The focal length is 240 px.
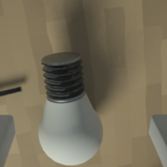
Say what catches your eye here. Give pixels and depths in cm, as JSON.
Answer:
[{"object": "bulb", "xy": [68, 112], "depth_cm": 14.4}]

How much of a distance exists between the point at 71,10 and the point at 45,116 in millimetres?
74

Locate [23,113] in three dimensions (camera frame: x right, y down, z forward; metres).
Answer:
(-0.046, 0.023, 0.181)

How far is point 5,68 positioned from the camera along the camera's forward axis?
0.167 m

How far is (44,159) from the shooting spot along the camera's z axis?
0.650 ft

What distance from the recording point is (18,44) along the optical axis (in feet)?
0.533

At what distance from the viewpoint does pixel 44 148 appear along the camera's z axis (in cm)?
15.4

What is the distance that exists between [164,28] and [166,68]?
3.1 centimetres

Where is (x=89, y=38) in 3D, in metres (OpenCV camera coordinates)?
(0.004, -0.032, 0.169)

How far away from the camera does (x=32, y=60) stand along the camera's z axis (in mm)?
168

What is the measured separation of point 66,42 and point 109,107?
2.46 inches

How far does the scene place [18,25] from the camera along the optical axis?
0.519 ft

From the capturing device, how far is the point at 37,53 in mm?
167

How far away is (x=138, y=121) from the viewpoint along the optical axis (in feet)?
0.652
